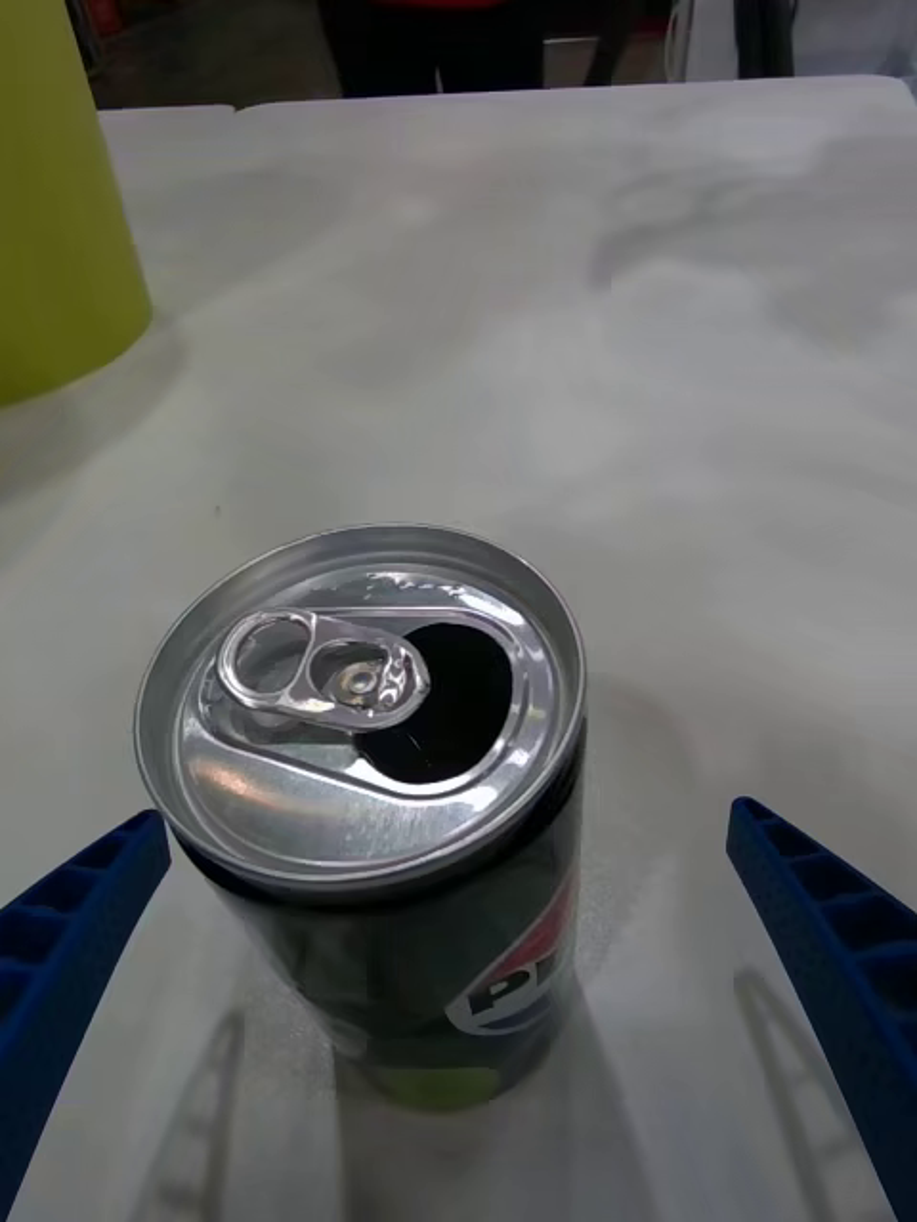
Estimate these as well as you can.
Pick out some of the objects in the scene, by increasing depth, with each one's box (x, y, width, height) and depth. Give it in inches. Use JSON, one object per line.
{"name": "black soda can", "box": [136, 525, 449, 582], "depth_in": 3.3}
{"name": "yellow-green cylinder", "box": [0, 0, 151, 405], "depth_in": 13.9}

